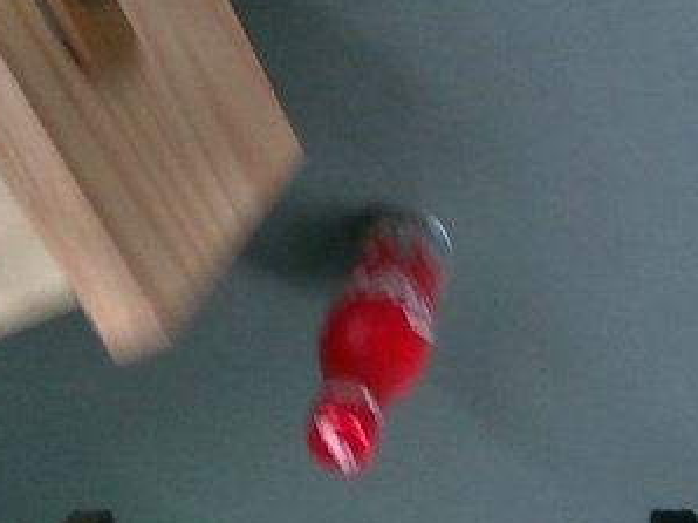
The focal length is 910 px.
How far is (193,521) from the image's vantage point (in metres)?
0.655

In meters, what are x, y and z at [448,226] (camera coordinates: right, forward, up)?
(0.058, 0.520, 0.021)

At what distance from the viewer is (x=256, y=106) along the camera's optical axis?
0.288 meters

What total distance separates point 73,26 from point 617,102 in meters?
0.338

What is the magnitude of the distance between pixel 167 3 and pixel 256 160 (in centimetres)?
5.5

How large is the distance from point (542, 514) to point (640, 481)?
0.228 ft

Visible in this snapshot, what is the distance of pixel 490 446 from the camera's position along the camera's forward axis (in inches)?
22.95

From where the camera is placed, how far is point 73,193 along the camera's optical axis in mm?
196

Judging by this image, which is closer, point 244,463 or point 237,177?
point 237,177

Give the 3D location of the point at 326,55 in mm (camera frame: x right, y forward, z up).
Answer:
(-11, 490, 113)

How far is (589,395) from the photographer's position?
55.3cm

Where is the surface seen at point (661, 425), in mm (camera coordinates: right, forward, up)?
(195, 553, -102)

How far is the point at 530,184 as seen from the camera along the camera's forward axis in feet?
1.641

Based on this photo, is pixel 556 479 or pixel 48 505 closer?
pixel 556 479

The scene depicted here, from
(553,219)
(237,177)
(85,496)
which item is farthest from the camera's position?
(85,496)

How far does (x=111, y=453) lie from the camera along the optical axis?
64.2cm

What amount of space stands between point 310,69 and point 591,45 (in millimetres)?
152

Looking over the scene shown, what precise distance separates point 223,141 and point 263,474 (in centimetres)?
40.9

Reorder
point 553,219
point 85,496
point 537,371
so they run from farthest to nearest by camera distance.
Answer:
1. point 85,496
2. point 537,371
3. point 553,219

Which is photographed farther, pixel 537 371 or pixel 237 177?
pixel 537 371

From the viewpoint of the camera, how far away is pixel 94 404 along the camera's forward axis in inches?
24.60

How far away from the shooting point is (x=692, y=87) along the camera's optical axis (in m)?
0.460
